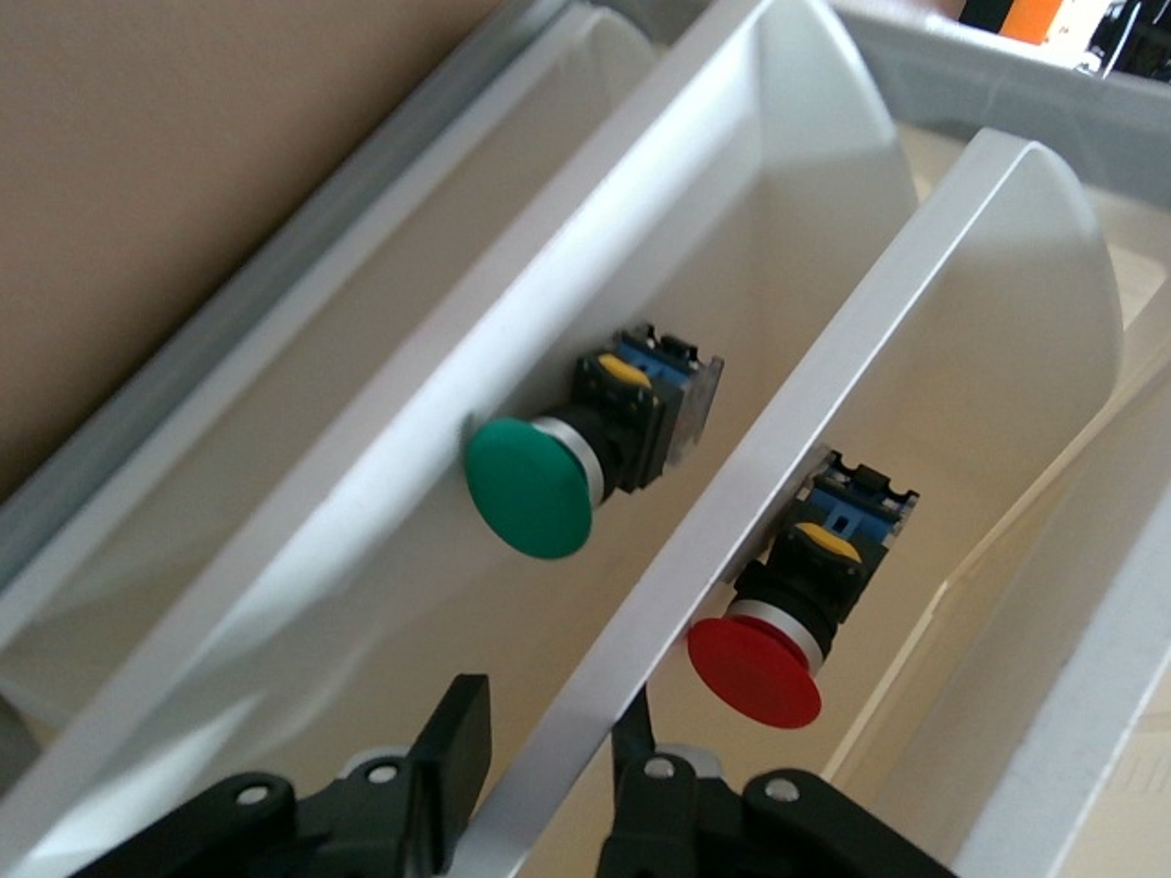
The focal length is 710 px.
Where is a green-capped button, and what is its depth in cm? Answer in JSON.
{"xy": [526, 487], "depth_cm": 17.3}
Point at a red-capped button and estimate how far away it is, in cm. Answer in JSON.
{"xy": [754, 670], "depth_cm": 17.4}
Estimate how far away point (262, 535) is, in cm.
14.0
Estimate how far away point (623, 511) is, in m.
0.251
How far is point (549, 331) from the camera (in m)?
0.170
